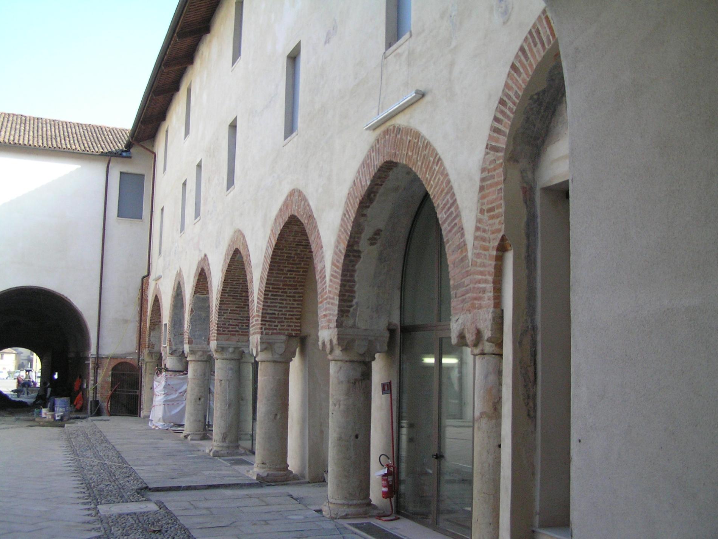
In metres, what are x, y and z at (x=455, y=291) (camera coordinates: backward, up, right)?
(-6.12, -0.18, 0.79)

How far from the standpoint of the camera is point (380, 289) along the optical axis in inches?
346

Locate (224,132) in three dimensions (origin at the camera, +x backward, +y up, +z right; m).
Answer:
(-14.97, 2.72, -2.68)

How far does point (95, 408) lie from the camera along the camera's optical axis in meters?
23.7

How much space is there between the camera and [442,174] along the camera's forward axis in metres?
6.40

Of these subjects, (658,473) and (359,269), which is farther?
(359,269)

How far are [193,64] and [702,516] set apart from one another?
18.5 metres

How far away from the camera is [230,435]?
1377 cm

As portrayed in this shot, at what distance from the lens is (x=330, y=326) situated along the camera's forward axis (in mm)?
8656

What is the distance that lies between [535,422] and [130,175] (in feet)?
72.4

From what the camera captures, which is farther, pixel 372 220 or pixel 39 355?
pixel 39 355

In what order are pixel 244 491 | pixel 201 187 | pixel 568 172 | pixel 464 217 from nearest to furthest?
1. pixel 568 172
2. pixel 464 217
3. pixel 244 491
4. pixel 201 187

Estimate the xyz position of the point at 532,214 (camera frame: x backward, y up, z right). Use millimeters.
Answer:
(-5578, 408, 1289)

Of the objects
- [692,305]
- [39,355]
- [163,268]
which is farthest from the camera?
[39,355]

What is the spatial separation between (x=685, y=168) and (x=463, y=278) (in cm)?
333

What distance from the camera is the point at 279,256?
11.1m

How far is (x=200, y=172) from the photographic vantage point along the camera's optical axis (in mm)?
17657

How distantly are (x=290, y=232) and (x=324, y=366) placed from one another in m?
2.20

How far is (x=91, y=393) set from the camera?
23.8 metres

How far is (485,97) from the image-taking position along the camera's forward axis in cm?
585

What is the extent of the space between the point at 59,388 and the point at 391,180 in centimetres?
2898

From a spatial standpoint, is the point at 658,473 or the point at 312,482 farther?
the point at 312,482

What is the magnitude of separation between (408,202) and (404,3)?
210cm
